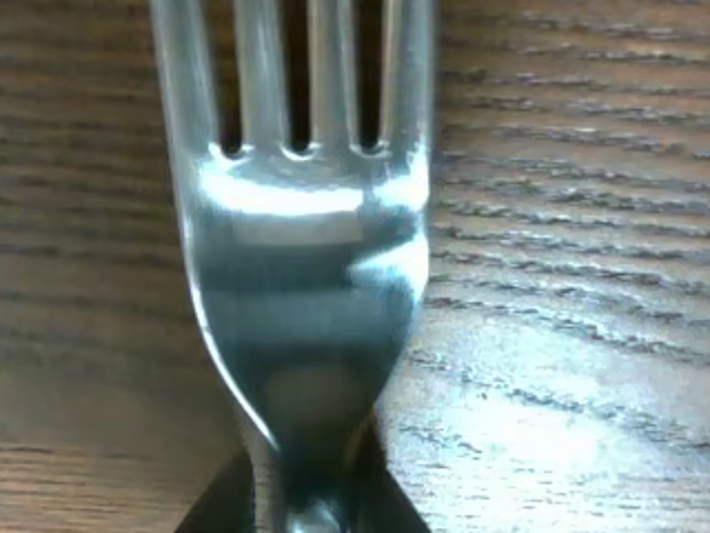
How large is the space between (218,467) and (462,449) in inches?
1.25

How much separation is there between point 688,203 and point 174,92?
0.184 ft

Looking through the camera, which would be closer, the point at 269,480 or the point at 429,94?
the point at 429,94

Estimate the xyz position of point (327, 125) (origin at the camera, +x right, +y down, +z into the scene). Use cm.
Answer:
(-0.3, -1.4, 7.3)

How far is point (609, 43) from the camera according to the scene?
7.2cm

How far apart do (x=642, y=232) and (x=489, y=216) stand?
0.056ft

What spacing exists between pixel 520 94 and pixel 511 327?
2.8 cm

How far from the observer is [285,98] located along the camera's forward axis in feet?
0.236

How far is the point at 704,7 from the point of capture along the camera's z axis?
71 millimetres

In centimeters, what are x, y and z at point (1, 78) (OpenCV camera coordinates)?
(-3.6, -1.9, 7.0)

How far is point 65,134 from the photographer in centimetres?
7.3

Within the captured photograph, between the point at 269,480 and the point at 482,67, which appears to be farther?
the point at 269,480

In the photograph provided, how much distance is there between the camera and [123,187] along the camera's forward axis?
0.076 meters

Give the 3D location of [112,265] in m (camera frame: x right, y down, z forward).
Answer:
(-0.028, 0.000, 0.080)

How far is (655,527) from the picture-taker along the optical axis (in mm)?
103

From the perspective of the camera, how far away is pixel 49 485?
9.5 cm

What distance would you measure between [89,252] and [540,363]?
0.055 metres

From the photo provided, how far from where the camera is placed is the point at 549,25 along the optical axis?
2.81 inches

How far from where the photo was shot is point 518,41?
0.235ft

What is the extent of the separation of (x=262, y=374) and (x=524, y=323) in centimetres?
3.1
